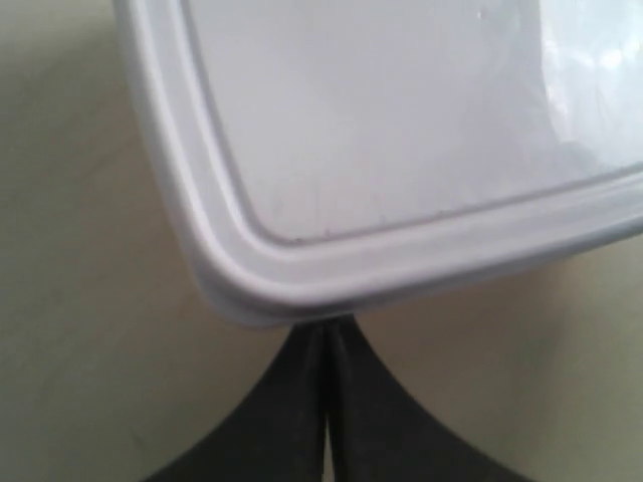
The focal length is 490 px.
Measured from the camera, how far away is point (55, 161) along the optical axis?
162mm

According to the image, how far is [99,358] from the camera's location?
0.151 metres

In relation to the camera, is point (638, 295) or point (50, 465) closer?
point (50, 465)

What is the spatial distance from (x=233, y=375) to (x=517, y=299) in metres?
0.108

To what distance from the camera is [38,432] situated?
0.470 feet

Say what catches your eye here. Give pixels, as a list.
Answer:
- container (402, 131)

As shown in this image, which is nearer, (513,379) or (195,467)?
(195,467)

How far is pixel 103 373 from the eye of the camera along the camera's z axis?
0.493ft

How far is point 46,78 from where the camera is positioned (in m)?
0.167

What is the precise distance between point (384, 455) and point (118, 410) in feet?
0.372

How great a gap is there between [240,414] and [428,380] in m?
0.113

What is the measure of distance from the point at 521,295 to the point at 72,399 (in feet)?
0.513

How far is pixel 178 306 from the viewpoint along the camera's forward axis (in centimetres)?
15.9

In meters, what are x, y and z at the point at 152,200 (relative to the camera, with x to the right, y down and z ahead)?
(-0.056, -0.006, 0.165)

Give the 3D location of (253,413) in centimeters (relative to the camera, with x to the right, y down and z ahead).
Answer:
(-1.0, 2.9, 7.5)

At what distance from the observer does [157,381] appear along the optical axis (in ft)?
0.502

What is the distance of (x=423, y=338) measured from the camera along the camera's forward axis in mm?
176

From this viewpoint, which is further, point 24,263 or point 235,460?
point 24,263
